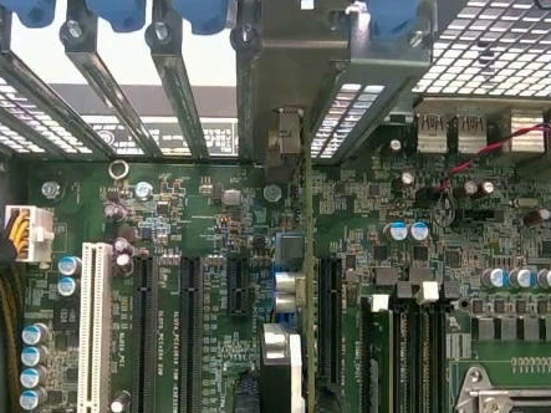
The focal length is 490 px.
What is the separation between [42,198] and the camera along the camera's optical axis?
217 mm

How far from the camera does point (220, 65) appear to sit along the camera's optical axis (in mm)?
129

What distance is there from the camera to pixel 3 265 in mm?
170

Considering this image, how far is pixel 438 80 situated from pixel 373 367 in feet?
0.395

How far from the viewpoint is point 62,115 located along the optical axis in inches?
6.38

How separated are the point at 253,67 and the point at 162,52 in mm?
22

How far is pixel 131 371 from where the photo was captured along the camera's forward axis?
0.685 ft

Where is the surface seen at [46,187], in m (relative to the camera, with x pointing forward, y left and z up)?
(0.218, 0.103, 0.009)

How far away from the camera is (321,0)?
119mm

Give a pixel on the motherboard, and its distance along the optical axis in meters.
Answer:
[198, 225], 0.221 meters

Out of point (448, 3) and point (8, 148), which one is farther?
point (8, 148)

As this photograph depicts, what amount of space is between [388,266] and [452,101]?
7.5 centimetres

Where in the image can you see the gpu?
(286, 368)

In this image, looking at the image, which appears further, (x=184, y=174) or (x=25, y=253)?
(x=184, y=174)

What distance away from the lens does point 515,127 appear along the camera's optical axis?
207 mm

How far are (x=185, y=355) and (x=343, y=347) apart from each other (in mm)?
71

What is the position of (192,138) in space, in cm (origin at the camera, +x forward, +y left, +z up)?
(19.1, 3.2, 2.6)

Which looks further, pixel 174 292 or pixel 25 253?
pixel 174 292

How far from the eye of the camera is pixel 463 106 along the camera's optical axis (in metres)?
0.208
